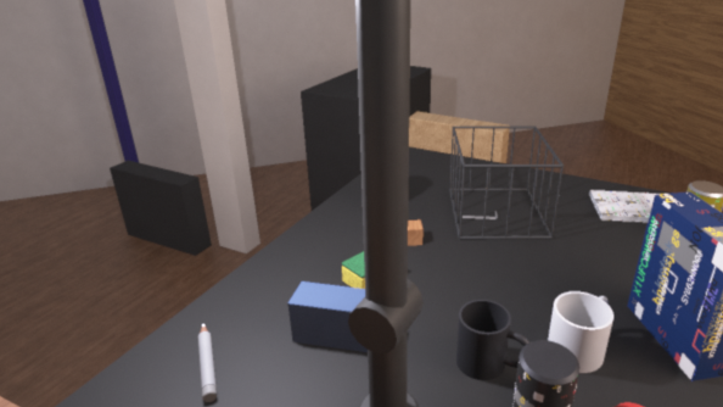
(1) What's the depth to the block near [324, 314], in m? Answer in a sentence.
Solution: I'd estimate 0.732 metres.
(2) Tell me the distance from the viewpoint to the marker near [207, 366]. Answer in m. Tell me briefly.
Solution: About 0.719 metres from the camera.
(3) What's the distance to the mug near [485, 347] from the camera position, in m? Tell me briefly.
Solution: Depth: 0.656 metres.
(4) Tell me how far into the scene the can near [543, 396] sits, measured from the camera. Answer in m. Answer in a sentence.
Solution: Its depth is about 0.533 metres.
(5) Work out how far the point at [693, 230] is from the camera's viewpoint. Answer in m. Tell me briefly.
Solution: Depth: 0.624 metres.
